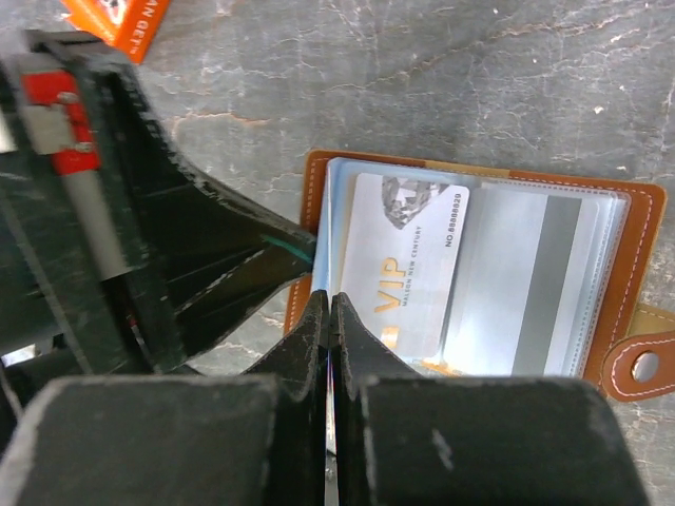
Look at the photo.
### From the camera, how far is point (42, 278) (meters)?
0.091 m

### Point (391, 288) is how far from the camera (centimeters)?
18.5 cm

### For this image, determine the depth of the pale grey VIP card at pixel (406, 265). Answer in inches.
7.2 in

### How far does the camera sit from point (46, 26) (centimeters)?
33.8 cm

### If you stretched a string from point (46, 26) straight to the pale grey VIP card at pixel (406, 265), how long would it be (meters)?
0.365 m

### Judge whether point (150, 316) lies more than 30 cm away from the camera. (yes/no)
No

